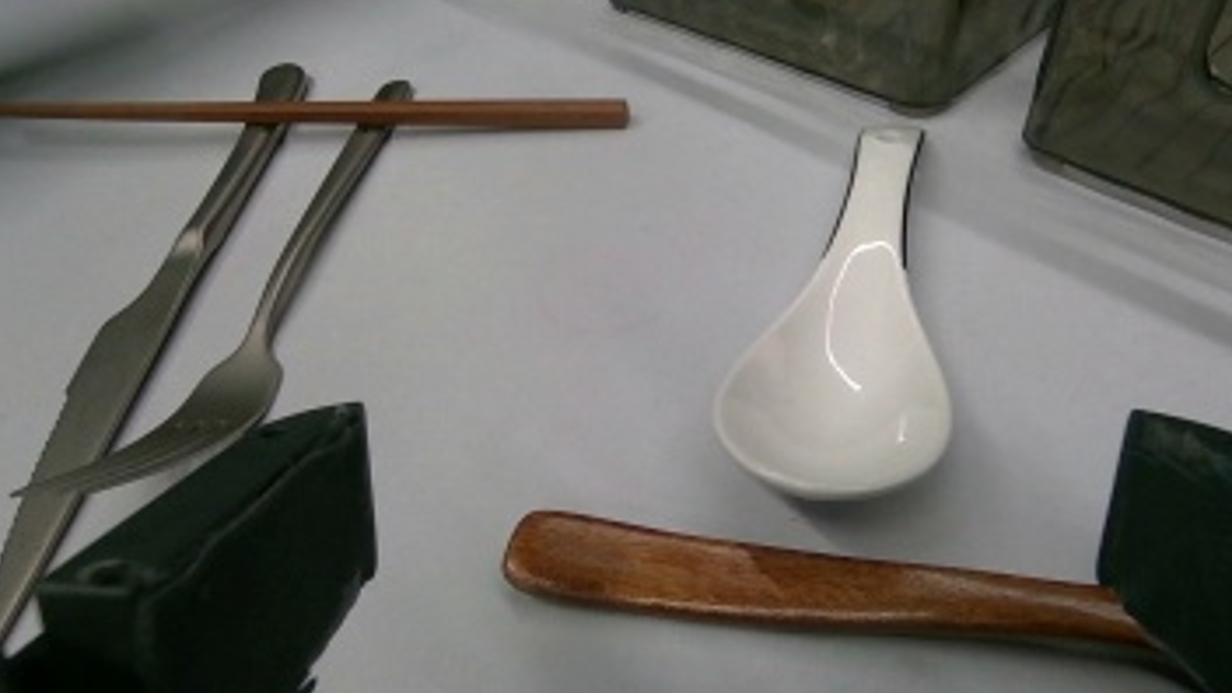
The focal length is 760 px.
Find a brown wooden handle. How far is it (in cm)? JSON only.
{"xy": [582, 558], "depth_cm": 13.7}
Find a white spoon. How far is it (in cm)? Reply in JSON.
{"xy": [831, 400], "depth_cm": 14.4}
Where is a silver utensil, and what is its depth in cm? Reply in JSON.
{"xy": [229, 404], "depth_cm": 18.2}
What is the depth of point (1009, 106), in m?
0.214
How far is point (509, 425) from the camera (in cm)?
16.7
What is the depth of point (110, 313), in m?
0.216
